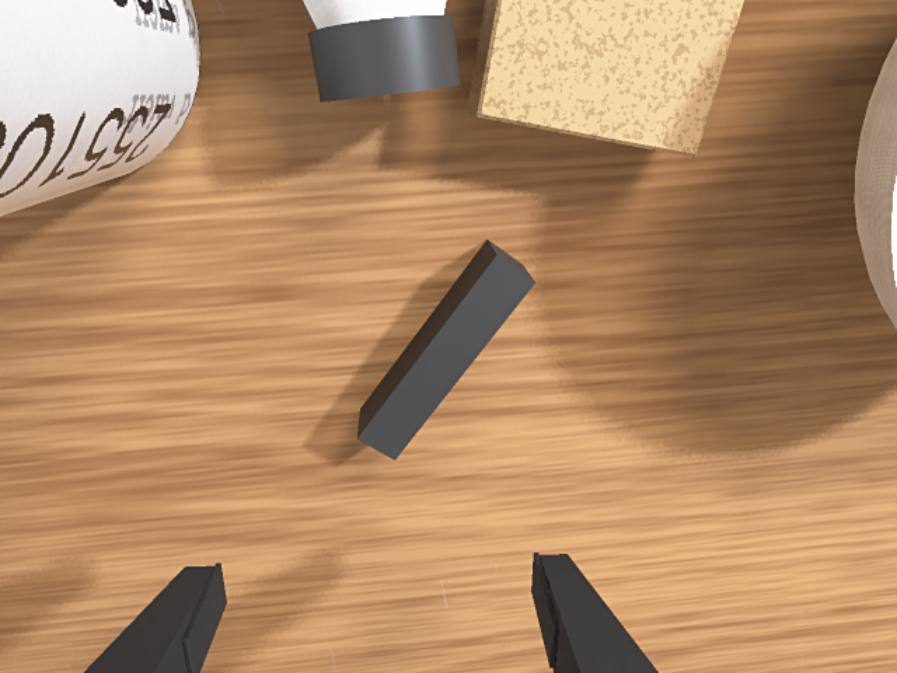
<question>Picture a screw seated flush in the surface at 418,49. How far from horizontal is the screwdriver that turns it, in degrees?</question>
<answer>64</answer>
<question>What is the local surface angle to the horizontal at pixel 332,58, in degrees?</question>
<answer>42</answer>
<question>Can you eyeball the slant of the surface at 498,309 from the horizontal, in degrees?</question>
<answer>0</answer>
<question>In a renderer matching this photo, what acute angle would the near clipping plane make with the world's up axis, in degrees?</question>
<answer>67</answer>
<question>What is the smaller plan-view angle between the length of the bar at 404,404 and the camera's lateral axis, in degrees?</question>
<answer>54</answer>
